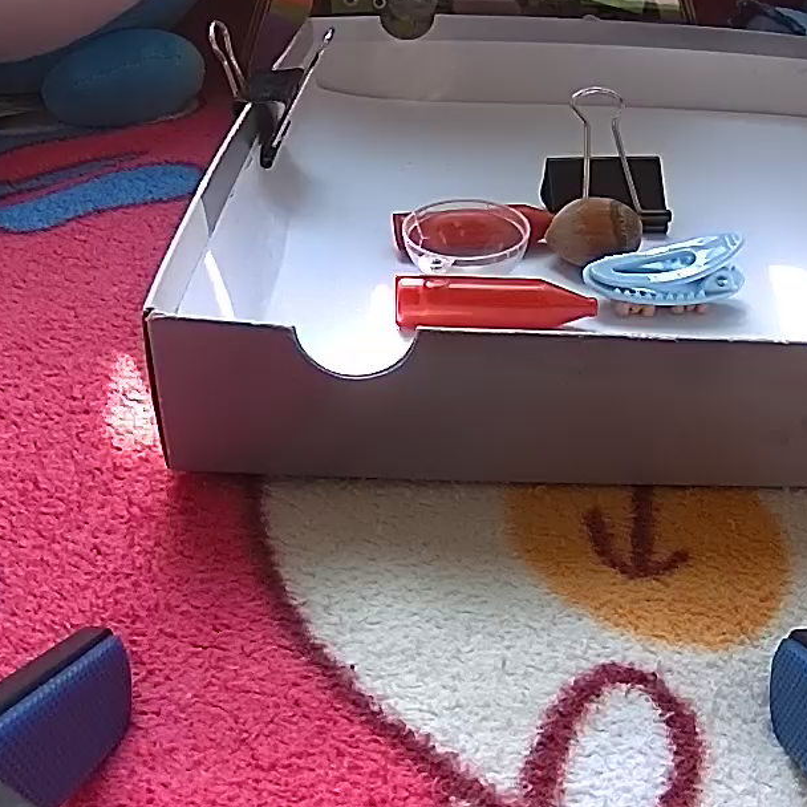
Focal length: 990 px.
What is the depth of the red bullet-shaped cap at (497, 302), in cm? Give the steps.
Real span ~ 4.5 cm
Endpoints: (396, 304), (596, 301)
Apparent span = sqrt((596 - 396)**2 + (304 - 301)**2) = 200 px
Distance = focal length * real span / apparent span = 990 * 4.5 / 200 = 22.3 cm
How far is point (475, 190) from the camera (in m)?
0.288
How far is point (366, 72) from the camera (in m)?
0.353
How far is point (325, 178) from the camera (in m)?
0.290
